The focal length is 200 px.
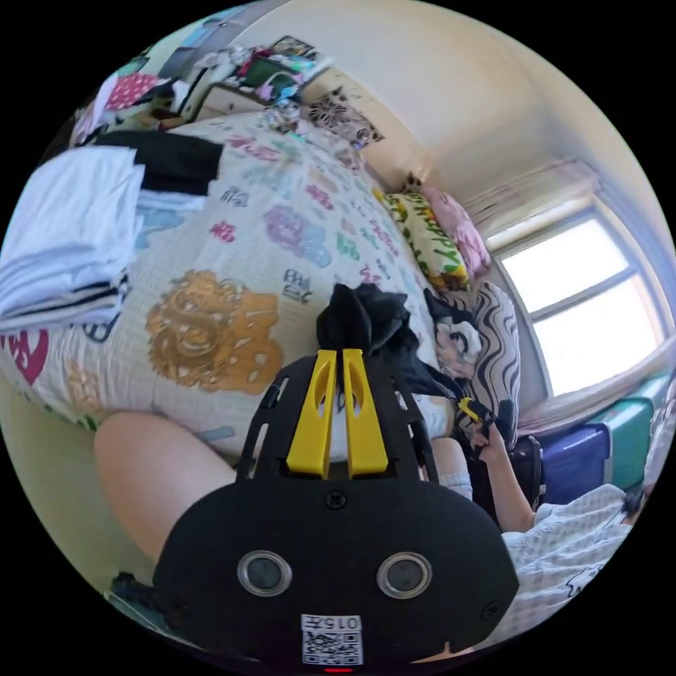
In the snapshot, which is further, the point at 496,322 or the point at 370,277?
the point at 496,322

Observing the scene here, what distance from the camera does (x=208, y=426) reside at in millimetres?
201

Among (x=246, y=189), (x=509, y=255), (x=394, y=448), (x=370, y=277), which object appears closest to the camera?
(x=394, y=448)

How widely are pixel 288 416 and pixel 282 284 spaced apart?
0.297 metres

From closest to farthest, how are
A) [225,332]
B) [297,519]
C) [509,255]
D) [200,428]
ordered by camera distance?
[297,519], [200,428], [225,332], [509,255]

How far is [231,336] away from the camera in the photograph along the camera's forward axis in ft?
0.791

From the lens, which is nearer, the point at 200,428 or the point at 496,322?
the point at 200,428

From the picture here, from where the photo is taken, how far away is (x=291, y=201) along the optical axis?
1.407ft

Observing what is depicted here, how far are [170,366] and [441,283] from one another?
1.463 metres

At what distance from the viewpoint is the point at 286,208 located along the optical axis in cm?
40.7

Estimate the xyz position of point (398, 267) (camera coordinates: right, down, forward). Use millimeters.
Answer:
(247, -330, 787)

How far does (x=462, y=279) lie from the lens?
1189 mm

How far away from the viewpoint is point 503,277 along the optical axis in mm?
1202

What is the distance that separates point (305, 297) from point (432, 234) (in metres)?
1.223

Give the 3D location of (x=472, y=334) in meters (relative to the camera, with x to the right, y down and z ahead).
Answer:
(0.600, -0.051, 0.779)

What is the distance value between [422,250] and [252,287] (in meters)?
1.192

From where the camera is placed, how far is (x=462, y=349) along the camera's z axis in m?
0.774

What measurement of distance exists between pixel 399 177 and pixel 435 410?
2046 millimetres

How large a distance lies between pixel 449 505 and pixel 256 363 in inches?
10.27

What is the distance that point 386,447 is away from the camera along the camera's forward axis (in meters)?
0.066

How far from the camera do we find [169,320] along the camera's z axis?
18.4cm

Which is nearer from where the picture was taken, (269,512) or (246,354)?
(269,512)

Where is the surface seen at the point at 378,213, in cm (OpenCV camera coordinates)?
(21.3, -73.3, 95.2)
